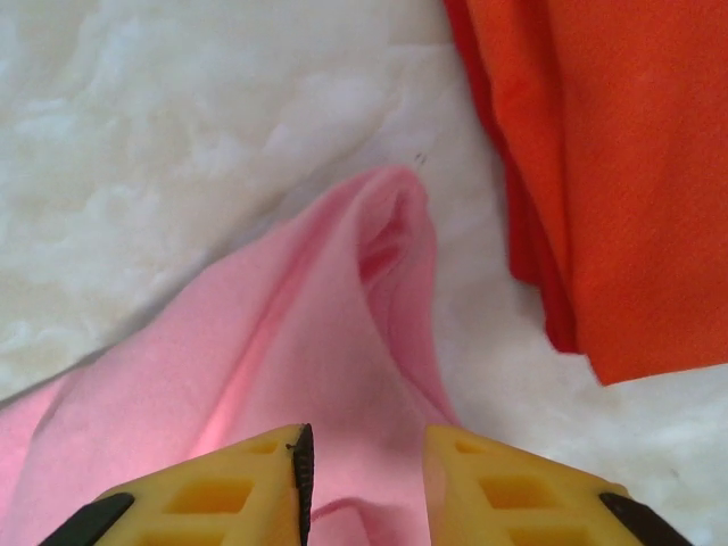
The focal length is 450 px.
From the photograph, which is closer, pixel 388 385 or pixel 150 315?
pixel 388 385

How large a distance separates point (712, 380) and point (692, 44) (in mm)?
105

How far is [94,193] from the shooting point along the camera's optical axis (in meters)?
0.154

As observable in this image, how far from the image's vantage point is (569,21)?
10.4 centimetres

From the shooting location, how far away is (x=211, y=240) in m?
0.152

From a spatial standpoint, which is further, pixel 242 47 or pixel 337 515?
pixel 242 47

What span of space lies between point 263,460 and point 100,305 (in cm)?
11.1

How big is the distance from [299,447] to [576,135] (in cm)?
9.7

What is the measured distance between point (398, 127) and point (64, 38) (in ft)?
0.396

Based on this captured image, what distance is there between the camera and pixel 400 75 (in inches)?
5.84

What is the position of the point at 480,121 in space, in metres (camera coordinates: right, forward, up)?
(0.038, 0.146, 0.051)

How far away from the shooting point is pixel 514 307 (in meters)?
0.147

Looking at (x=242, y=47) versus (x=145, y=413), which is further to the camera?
(x=242, y=47)

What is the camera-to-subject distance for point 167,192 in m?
0.152

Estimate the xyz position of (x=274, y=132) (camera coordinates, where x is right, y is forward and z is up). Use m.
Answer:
(-0.030, 0.151, 0.049)

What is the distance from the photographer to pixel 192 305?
0.408 ft

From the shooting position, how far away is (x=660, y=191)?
10.4cm

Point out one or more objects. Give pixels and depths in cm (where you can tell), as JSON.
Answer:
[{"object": "pink t-shirt", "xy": [320, 342]}, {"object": "orange-red t-shirt", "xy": [614, 171], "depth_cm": 10.6}]
